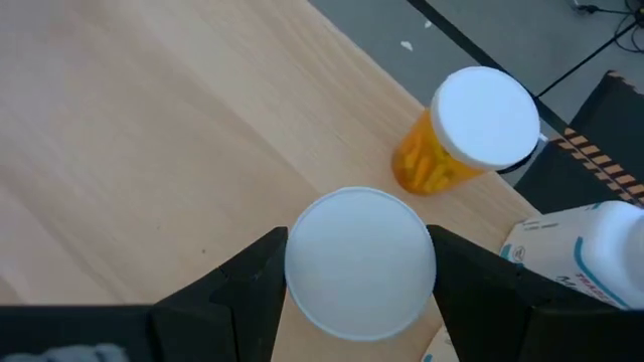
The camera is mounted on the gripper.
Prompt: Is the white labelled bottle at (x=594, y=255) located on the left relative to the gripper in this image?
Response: nope

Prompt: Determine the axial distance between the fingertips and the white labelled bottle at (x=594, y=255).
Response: about 1.7 cm

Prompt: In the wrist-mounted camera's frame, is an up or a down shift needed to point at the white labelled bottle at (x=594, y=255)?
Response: down

